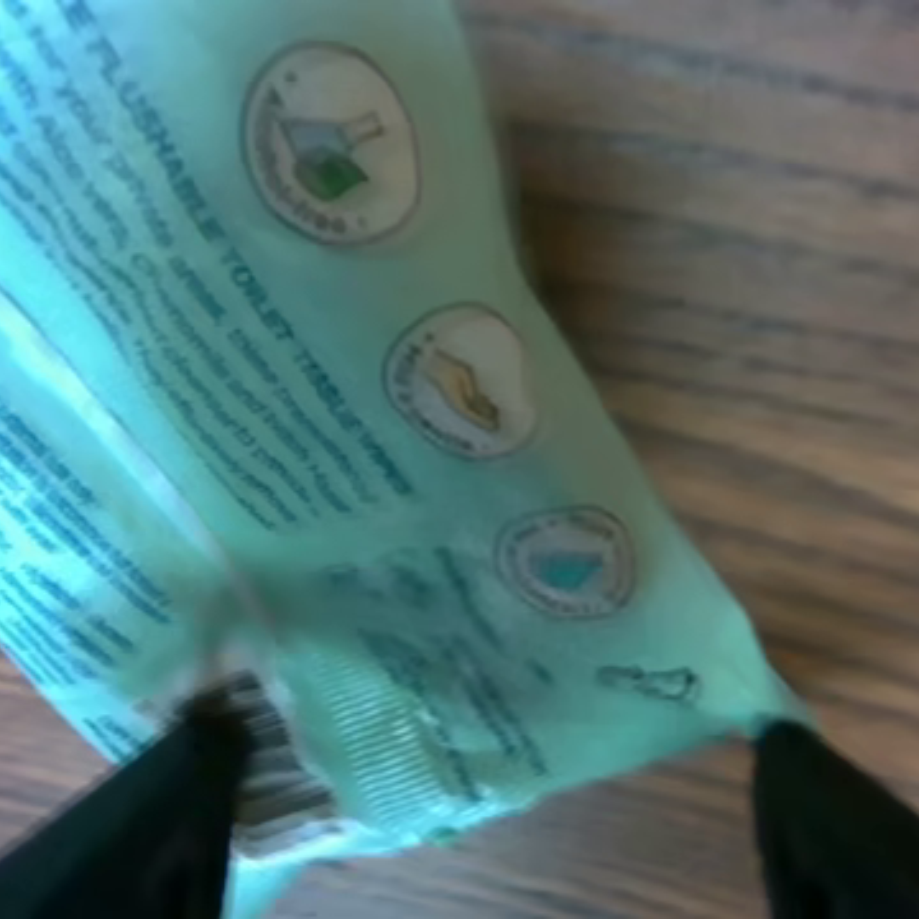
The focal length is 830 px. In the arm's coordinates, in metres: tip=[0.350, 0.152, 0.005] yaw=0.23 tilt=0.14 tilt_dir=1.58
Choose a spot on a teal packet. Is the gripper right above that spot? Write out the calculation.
Teal packet: at (126, 317)
Where the gripper would land: (511, 759)
Gap right in the picture ≈ -0.034 m
Gap up in the picture ≈ 0.052 m
Picture right, in the arm's axes = (cos(yaw), sin(yaw)) = (cos(0.23), sin(0.23)) = (0.974, 0.228)
Picture up, in the arm's axes = (-sin(yaw), cos(yaw)) = (-0.228, 0.974)
Move = gap right * picture right + gap up * picture up = -0.034 * (0.974, 0.228) + 0.052 * (-0.228, 0.974) = (-0.045, 0.043) m
New position = tip + move = (0.350, 0.152) + (-0.045, 0.043) = (0.305, 0.195) m
Length of the move = sqrt((-0.045)^2 + 0.043^2) = 0.062 m
Lined up (within 0.02 m)? 0.062 >= 0.02, so no
